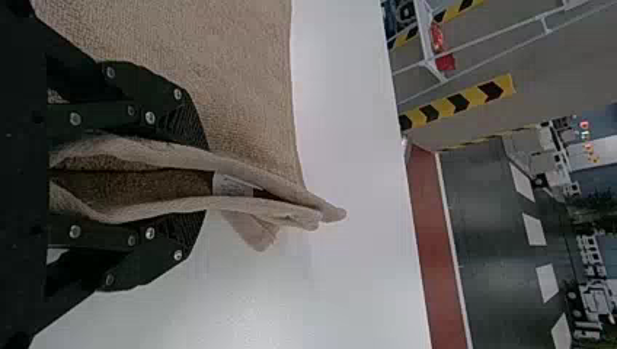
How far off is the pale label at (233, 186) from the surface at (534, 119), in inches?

104.0 inches.

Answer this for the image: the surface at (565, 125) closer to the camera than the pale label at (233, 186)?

No.

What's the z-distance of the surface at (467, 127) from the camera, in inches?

90.2 inches.

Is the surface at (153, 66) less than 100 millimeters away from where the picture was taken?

No.

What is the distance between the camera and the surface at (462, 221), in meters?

3.233 meters.

